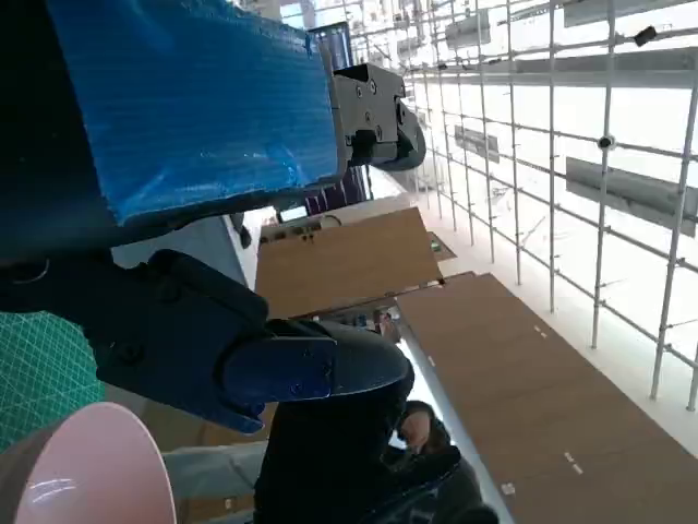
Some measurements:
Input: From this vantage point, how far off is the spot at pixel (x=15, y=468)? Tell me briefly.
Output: It's roughly 24.5 cm from the lens.
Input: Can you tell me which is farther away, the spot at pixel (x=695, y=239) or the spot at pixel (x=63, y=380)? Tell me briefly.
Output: The spot at pixel (x=695, y=239) lies farther out.
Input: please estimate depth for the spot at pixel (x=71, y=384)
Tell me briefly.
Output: It's about 43.1 cm away.
